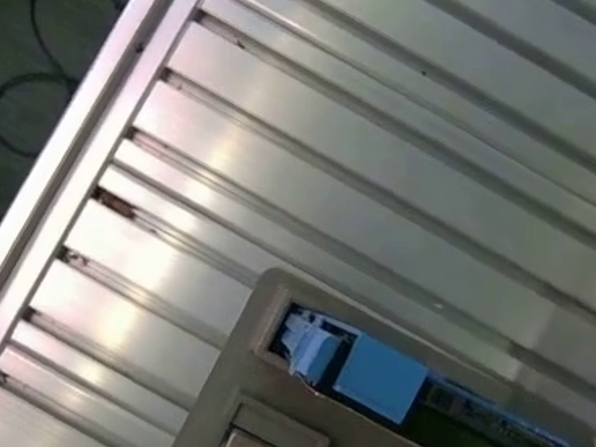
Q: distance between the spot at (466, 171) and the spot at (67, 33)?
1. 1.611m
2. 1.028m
2. 1.028m
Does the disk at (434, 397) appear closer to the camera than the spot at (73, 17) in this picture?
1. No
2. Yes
2. Yes
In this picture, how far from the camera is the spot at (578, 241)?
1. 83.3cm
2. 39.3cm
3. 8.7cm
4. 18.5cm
2. 39.3cm
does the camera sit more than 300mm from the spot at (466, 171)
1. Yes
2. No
1. Yes
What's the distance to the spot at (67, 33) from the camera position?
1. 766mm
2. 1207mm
2. 1207mm
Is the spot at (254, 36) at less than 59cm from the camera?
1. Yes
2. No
1. Yes
